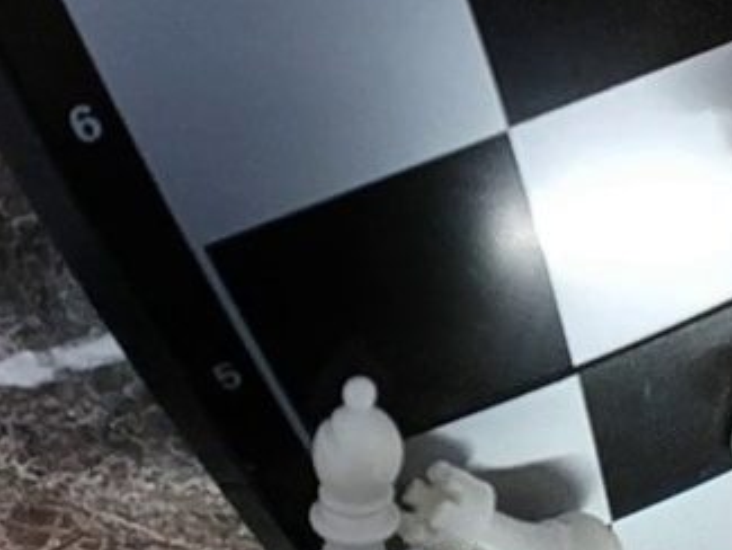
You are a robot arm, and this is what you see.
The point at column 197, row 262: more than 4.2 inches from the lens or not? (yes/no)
No.
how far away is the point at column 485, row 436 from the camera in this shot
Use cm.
9.2 centimeters.
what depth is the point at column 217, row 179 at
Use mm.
71 millimeters.
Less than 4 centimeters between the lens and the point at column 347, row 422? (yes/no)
No.
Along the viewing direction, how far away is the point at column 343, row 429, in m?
0.082 meters.
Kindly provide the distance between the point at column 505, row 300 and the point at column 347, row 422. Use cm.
2.1 centimeters.
